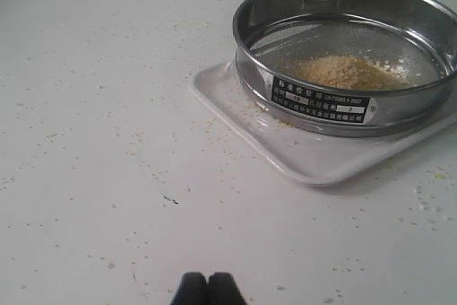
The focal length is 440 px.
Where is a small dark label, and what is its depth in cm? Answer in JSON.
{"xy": [307, 101], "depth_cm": 34.2}
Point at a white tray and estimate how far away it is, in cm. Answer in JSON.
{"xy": [312, 158], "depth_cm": 34.5}
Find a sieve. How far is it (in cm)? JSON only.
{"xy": [403, 31], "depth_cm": 44.1}
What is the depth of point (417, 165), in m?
0.339
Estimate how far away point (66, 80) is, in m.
0.443
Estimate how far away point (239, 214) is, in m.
0.306
